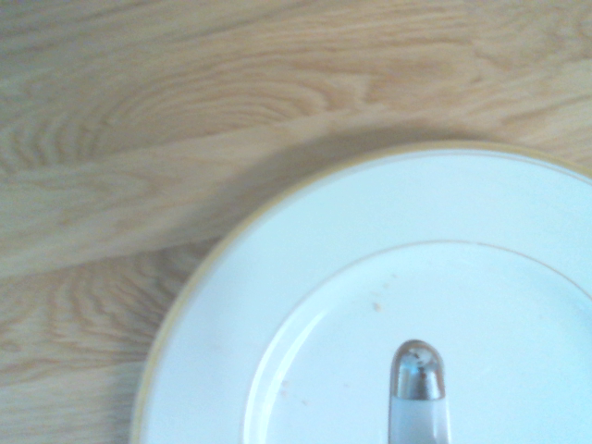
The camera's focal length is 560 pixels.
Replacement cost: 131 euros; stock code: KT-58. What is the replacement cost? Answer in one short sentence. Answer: The replacement cost is 131 euros.
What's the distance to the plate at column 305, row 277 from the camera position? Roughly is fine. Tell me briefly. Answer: Roughly 24 cm from the viewpoint.
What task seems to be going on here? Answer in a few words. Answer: Possibly picking up or placing tableware
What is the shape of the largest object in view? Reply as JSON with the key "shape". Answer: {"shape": "round"}
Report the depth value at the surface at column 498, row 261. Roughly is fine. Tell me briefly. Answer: 24 cm.
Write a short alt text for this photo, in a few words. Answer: Gold-rimmed white plate on a wooden surface
